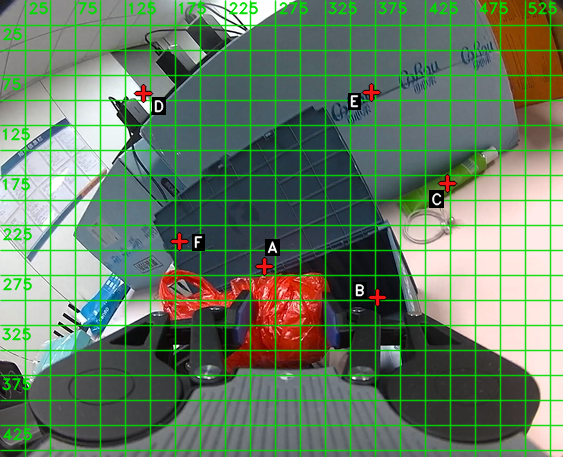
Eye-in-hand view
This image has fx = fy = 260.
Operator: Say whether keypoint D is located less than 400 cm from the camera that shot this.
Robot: Yes
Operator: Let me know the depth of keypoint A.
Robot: Depth: 22.8 cm.
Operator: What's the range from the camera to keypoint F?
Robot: Maybe 25.3 cm.
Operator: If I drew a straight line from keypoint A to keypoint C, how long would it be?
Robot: My estimate is 24.2 cm.
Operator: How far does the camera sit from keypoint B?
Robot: That's 23.0 cm.
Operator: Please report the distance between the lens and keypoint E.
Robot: It's 24.8 cm away.
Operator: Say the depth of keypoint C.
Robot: About 27.5 cm from the camera.
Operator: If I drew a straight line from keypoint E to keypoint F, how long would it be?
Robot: I get 26.1 cm.
